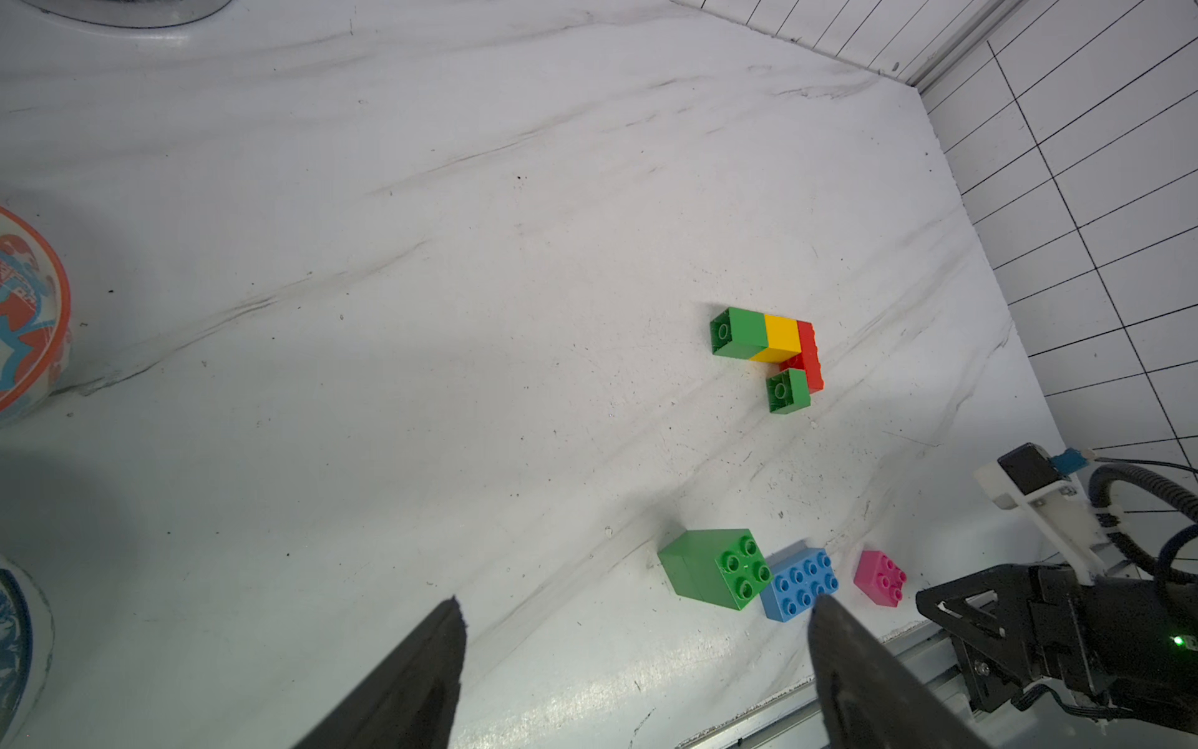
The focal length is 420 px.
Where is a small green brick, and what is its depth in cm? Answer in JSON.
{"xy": [738, 329], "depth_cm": 36.3}
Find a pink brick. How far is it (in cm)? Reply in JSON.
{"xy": [880, 578], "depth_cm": 36.0}
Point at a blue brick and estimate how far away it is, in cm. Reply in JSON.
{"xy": [805, 578], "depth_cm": 33.2}
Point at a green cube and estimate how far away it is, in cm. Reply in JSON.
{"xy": [713, 563], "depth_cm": 25.3}
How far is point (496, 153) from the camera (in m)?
0.35
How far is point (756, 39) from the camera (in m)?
0.56
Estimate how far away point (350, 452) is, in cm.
25.4
